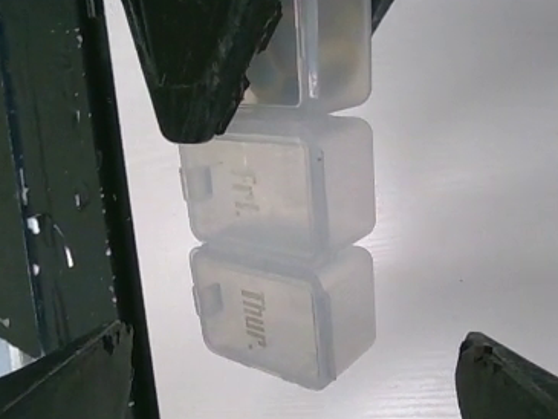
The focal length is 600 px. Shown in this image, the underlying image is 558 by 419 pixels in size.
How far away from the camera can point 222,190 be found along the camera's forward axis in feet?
0.425

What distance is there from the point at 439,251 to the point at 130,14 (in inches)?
9.87

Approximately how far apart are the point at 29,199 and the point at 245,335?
31.3 centimetres

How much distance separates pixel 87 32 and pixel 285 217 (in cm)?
32.7

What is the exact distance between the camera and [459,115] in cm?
33.2

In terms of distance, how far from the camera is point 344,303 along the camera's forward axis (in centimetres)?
12.7

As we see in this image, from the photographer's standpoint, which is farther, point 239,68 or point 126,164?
point 126,164

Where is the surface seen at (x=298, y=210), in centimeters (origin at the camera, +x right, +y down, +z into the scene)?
(0.4, 0.0, 11.7)

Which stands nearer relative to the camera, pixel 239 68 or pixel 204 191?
pixel 239 68

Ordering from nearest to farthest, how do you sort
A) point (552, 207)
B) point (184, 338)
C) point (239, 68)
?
point (239, 68) → point (552, 207) → point (184, 338)

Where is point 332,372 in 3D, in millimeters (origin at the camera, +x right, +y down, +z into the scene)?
(12, 35, 127)

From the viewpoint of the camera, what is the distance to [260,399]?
36.0 cm

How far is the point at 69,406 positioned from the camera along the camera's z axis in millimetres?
112

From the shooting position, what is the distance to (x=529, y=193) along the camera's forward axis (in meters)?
0.321

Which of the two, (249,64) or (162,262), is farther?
(162,262)

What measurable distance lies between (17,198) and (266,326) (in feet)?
1.066

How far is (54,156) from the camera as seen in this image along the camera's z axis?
1.322ft

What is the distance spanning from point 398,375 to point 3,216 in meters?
0.279

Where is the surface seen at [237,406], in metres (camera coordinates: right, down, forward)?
(-0.026, 0.123, 0.365)

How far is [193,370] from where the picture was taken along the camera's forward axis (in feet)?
1.226

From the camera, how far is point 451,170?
0.333 m

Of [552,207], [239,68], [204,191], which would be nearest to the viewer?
[239,68]

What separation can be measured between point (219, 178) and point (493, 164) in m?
0.237
